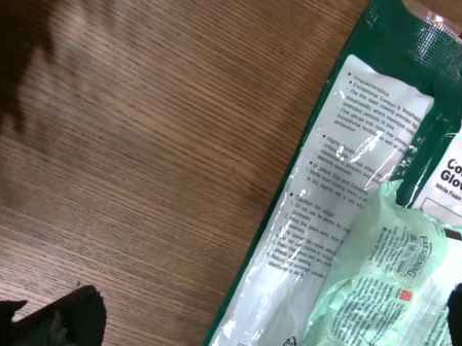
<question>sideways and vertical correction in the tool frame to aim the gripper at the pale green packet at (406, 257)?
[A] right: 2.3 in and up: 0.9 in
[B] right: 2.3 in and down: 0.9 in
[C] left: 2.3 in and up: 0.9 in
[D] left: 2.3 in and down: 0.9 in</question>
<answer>B</answer>
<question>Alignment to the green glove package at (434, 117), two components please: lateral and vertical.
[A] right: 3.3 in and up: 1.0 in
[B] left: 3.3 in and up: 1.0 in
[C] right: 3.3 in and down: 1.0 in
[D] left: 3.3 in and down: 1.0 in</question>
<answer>A</answer>
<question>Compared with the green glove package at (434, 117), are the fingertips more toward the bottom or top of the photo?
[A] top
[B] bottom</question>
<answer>B</answer>
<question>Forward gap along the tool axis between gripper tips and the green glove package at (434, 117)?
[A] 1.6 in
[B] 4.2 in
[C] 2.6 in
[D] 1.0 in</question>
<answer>B</answer>
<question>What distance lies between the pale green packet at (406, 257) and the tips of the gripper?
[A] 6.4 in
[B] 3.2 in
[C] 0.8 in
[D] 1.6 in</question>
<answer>B</answer>
